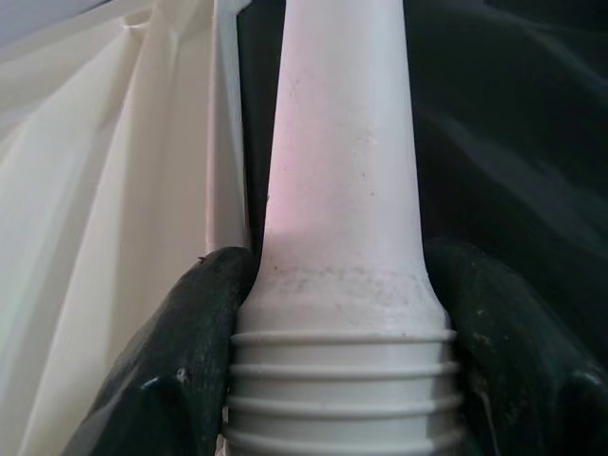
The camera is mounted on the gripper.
depth reading for the spot at pixel column 485, row 410:
6.3 cm.
estimated 3D distance, the spot at pixel column 208, row 394 to the spot at pixel column 457, row 347:
4.4 cm.
the spot at pixel column 290, row 339–the spot at pixel column 285, row 130 distance:
4.9 cm.
